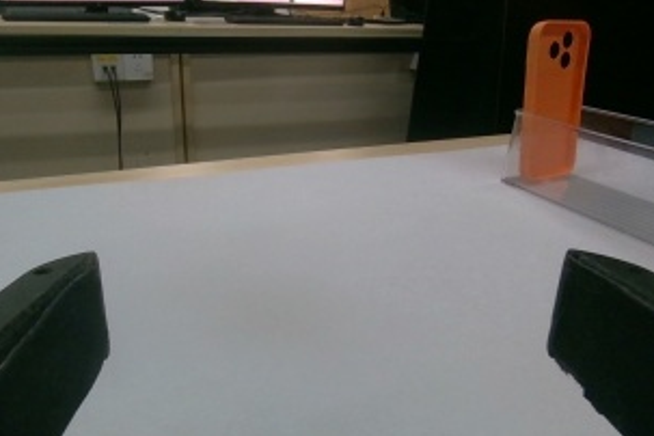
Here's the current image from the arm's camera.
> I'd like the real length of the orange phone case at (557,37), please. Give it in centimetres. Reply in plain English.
15.4cm.
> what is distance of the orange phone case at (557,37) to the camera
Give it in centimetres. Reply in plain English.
Roughly 45.1cm.
